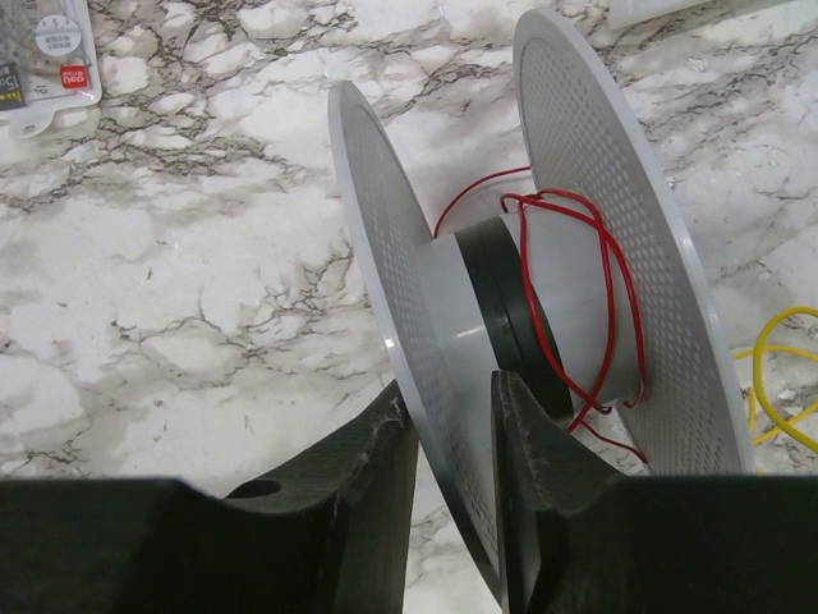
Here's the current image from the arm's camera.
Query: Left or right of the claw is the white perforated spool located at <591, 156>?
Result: right
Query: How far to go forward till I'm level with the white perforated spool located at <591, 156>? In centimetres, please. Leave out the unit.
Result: 4.5
